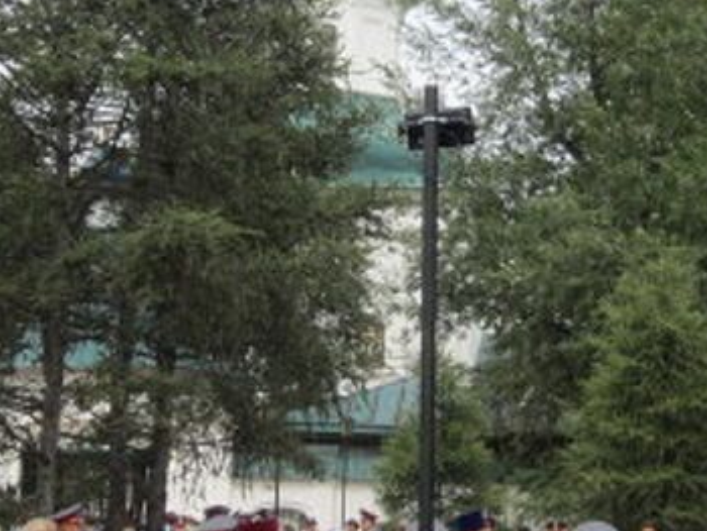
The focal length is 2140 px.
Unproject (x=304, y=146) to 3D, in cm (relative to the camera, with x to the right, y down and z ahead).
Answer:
(-52, -126, 2260)

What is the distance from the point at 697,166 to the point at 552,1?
480 cm

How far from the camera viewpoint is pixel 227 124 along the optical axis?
70.5ft

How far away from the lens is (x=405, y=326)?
42865 millimetres

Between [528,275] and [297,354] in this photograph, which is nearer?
[297,354]

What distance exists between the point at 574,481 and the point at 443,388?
9.26 m

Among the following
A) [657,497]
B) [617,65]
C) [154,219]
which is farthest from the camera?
[617,65]

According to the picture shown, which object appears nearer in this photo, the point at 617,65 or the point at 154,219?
the point at 154,219

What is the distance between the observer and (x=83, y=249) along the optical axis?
825 inches

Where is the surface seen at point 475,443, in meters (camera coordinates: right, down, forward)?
(2.40, 3.49, 42.08)

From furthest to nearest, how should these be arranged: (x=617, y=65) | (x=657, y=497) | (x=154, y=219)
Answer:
(x=617, y=65), (x=657, y=497), (x=154, y=219)

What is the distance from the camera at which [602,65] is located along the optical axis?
1524 inches

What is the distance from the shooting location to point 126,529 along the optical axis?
2332 centimetres

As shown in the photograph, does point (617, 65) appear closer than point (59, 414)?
No

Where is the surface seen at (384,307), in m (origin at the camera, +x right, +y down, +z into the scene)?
(0.38, 0.51, 25.84)

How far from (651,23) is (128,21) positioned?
17952 mm

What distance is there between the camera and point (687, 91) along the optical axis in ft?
123

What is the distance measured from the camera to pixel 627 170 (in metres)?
36.6

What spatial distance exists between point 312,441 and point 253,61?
6.17m

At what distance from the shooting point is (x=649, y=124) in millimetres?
37763

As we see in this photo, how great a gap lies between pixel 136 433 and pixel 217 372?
106cm

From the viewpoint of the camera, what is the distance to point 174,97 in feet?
70.4

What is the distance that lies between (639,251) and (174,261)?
15265 millimetres
